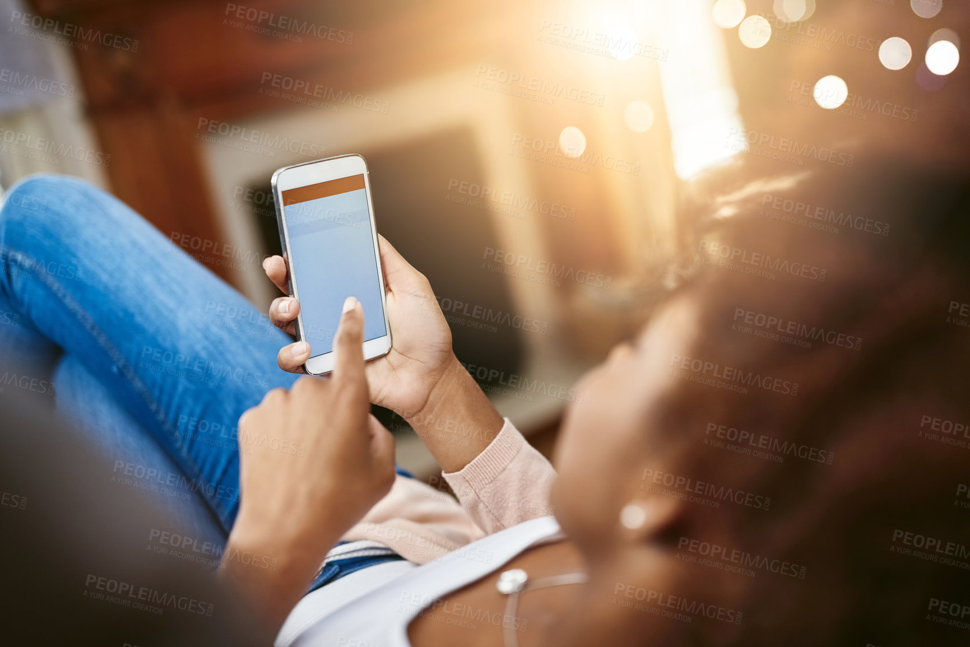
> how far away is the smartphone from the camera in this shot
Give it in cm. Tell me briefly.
The z-distance from the camera to the smartphone is 47.8 cm.
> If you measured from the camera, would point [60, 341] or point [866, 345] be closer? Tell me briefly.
Of point [60, 341] and point [866, 345], the one in front from the camera's view is point [866, 345].
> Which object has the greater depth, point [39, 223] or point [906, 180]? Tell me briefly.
For point [39, 223] versus point [906, 180], the deeper object is point [39, 223].
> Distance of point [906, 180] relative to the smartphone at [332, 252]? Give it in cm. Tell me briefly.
Measured in 3D, the distance from the smartphone at [332, 252] to point [906, 180] is 32.3 cm.
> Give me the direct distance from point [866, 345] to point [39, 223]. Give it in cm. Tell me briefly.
A straight line from point [866, 345] to point [39, 223] would be 56.3 cm long.
